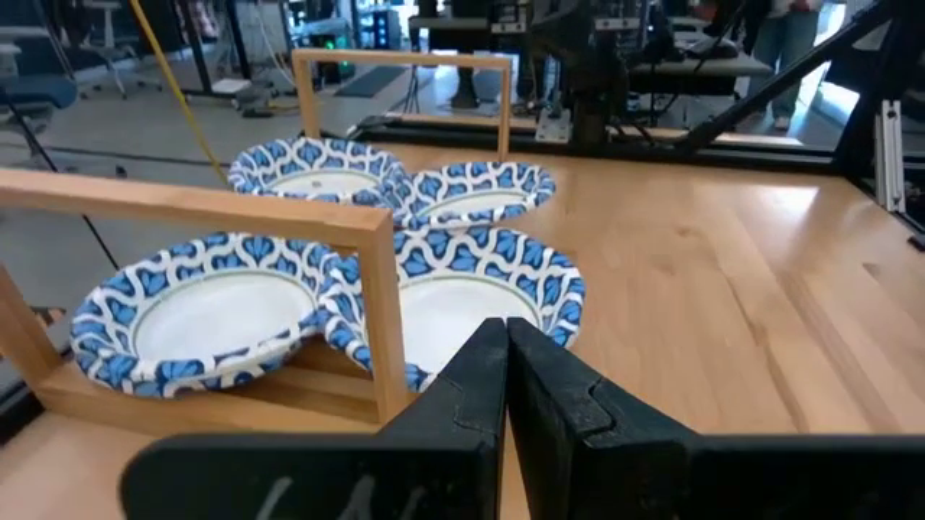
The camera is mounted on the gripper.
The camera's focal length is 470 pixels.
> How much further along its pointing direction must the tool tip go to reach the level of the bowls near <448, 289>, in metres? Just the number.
0.262
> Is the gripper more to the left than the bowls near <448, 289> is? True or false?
False
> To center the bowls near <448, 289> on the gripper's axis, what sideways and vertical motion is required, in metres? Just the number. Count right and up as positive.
[-0.026, -0.096]
